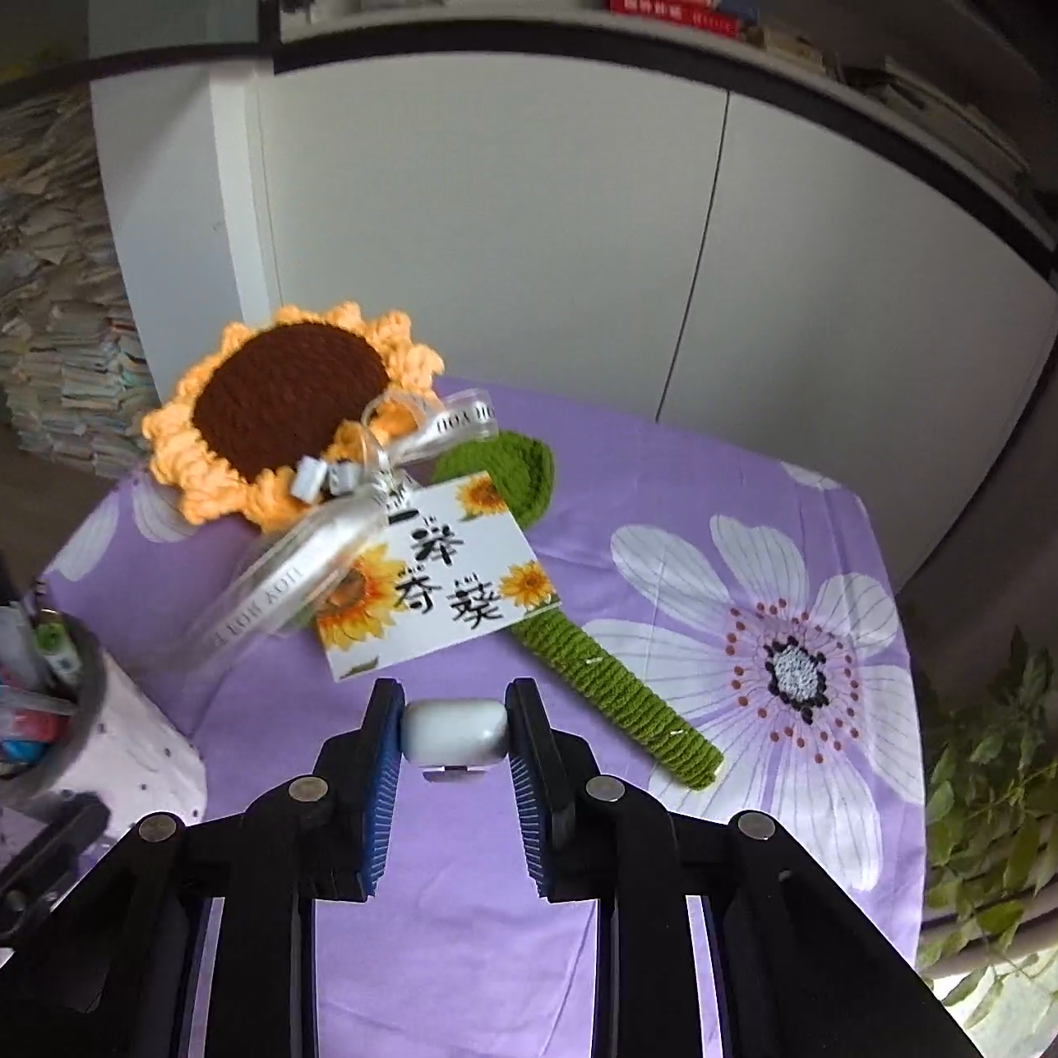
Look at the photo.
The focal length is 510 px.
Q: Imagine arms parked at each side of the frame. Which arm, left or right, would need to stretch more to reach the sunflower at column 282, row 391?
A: right
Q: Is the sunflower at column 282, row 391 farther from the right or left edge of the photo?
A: right
